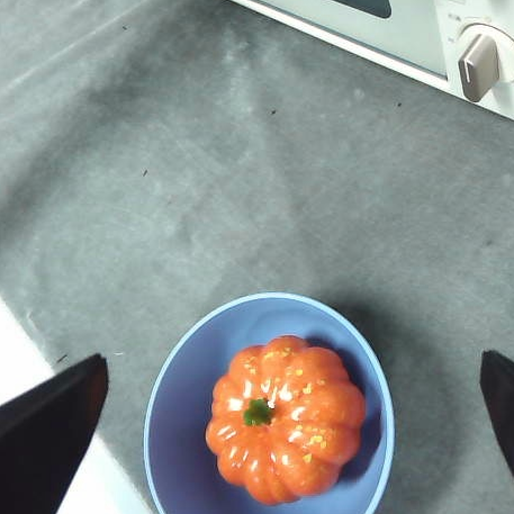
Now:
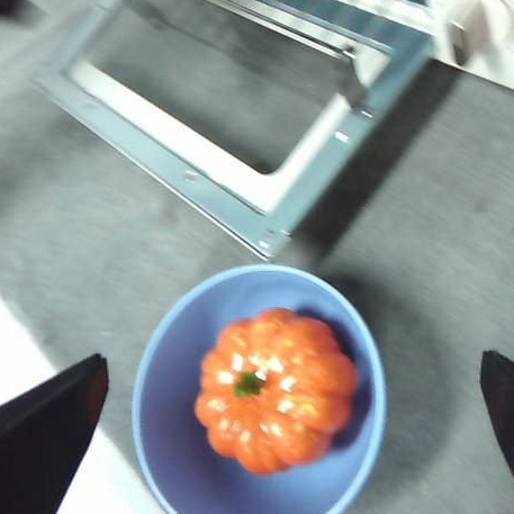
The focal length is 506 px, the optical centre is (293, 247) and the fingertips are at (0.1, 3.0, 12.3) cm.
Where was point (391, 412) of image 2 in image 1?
[400, 445]
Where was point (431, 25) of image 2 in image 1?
[442, 59]
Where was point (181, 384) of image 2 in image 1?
[192, 410]
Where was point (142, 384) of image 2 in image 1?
[153, 409]
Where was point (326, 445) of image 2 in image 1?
[335, 478]
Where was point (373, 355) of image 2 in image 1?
[382, 387]
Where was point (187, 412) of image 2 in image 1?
[197, 438]
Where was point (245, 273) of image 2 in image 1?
[258, 300]
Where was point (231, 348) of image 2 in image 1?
[242, 375]
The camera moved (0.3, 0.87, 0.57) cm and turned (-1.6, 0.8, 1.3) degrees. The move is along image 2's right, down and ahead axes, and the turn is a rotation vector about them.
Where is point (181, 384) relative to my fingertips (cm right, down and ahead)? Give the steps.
In image 1: (192, 410)
Lens distortion: small, but the parallax is too slight for a reliable depth
Depth by eye ≈ 29.4 cm
Right of the camera = (x − centre x) × depth ÷ focal length = (181 − 293) × 29.4 ÷ 506 = -6.5 cm
Down from the camera = (y − centre y) × depth ÷ focal length = (384 − 247) × 29.4 ÷ 506 = 8.0 cm
From the fingertips = (right, down, depth) − fingertips = (-6.5, 8.0, 29.4) − (0.1, 3.0, 12.3) = (-6.6, 5.0, 17.1) cm
Between the fingers? no
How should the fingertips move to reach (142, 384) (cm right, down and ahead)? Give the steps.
In image 1: (153, 409)
Lens distortion: small
Corrected for the turn = (153, 409) rotated by (1.6, -0.8, -1.3) degrees = (150, 397)
Disparity in y = 397 − 384 = 13 px
Pixels from centre = 397 − 247 = 150 px
Depth = (focal length × move down − pixels from centre × move ahead) ÷ disparity = (506 × 0.87 − 150 × 0.57) ÷ 13 = (440.22 − 85.5) ÷ 13 = 354.72 ÷ 13 = 27.3 cm
Right of the camera = (x − centre x) × depth ÷ focal length = (142 − 293) × 27.3 ÷ 506 = -8.1 cm
Down from the camera = (y − centre y) × depth ÷ focal length = (384 − 247) × 27.3 ÷ 506 = 7.4 cm
From the fingertips = (right, down, depth) − fingertips = (-8.1, 7.4, 27.3) − (0.1, 3.0, 12.3) = (-8.2, 4.4, 15.0) cm
Between the fingers? no
